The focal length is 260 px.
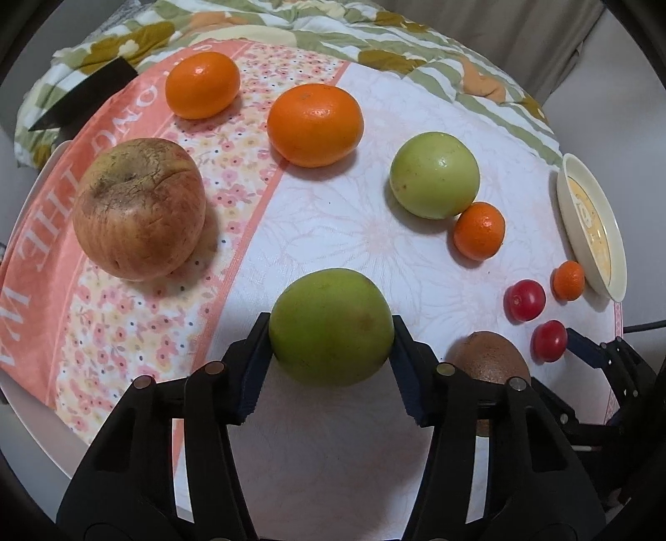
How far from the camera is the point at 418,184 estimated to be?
0.127 m

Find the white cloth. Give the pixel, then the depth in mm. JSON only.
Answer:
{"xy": [341, 233], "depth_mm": 146}

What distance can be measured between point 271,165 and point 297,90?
5.1 cm

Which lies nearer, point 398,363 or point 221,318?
point 398,363

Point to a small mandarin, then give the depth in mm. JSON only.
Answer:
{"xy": [479, 231], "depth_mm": 132}

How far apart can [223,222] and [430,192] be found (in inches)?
4.52

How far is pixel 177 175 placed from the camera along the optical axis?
88 mm

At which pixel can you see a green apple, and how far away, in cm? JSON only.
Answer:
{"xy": [331, 321], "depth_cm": 8.6}

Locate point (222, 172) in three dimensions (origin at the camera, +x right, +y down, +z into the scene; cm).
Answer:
(-6.9, -5.2, 14.6)

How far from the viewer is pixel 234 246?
0.436 ft

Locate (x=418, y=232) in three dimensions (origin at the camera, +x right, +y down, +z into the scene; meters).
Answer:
(0.055, -0.014, 0.155)

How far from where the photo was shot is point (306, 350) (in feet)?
0.279

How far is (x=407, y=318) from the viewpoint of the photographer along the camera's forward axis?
136mm

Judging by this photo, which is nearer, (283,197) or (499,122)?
(283,197)

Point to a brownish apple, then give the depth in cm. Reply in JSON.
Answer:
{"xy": [140, 208], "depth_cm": 7.4}

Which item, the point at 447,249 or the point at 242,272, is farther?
the point at 447,249

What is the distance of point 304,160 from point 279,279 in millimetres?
68

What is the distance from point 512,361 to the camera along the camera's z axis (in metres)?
0.102

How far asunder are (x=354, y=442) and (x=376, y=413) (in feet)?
0.067

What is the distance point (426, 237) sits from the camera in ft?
0.508

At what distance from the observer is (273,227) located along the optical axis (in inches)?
5.52
